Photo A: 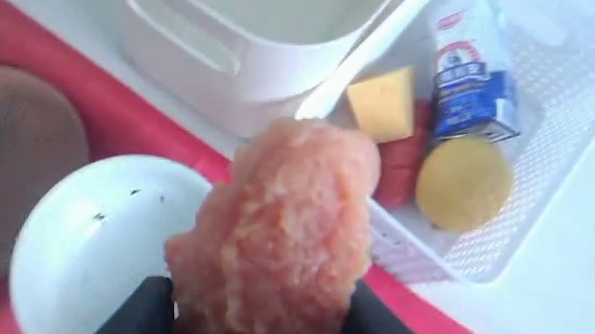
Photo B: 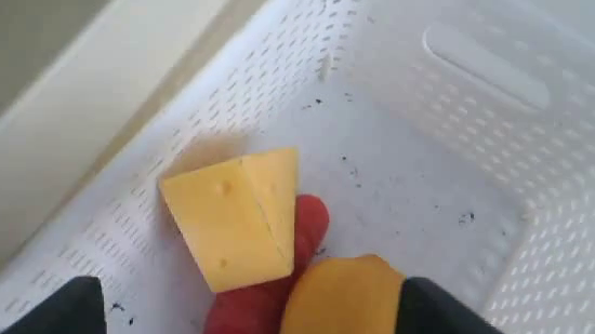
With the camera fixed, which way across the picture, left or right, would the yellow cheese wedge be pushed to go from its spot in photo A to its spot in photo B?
left
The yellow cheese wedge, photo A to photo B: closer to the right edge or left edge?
left edge
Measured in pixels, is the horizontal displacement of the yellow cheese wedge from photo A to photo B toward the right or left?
left
